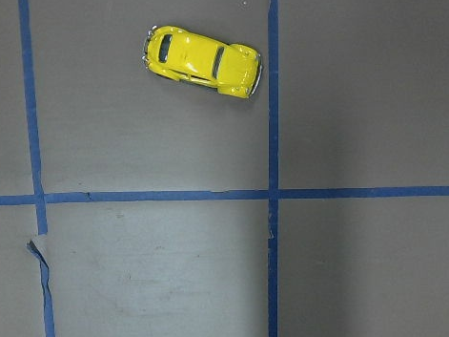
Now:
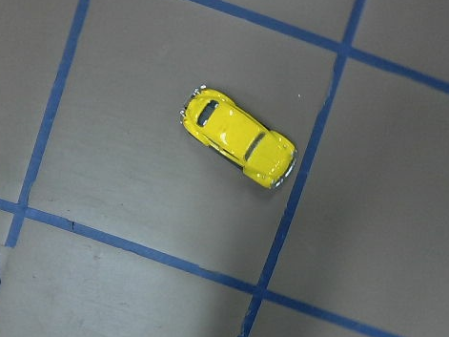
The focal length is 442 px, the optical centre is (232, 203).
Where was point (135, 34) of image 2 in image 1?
[76, 2]
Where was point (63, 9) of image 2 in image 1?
[4, 4]
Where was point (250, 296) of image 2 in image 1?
[266, 201]
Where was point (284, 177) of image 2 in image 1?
[257, 82]
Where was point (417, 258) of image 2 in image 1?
[405, 111]
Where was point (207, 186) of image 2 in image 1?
[192, 117]
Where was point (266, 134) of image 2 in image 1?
[225, 48]
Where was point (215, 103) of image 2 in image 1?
[169, 36]
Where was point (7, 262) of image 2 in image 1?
[46, 247]
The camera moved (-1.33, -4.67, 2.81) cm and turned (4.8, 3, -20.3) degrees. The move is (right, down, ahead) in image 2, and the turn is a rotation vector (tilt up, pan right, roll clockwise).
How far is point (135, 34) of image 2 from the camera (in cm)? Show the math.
Match in image 1: (76, 2)
Lens distortion: small
Corrected for the turn = (76, 2) rotated by (-4.8, -3, 20.3) degrees = (128, -2)
Parallax in y = -2 - 34 = -36 px
Pixels from centre = -2 - 203 = -205 px
Depth = (focal length * move down - pixels from centre * move ahead) / parallax = (442 * (-4.67) - (-205) * 2.81) / (-36) = (-2064.14 - (-576.05)) / (-36) = -1488.09 / (-36) = 41.3 cm
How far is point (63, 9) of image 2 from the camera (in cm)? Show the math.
Match in image 1: (4, 4)
Lens distortion: small
Corrected for the turn = (4, 4) rotated by (-4.8, -3, 20.3) degrees = (61, -26)
Parallax in y = -26 - 9 = -35 px
Pixels from centre = -26 - 203 = -229 px
Depth = (focal length * move down - pixels from centre * move ahead) / parallax = (442 * (-4.67) - (-229) * 2.81) / (-35) = (-2064.14 - (-643.49)) / (-35) = -1420.65 / (-35) = 40.6 cm
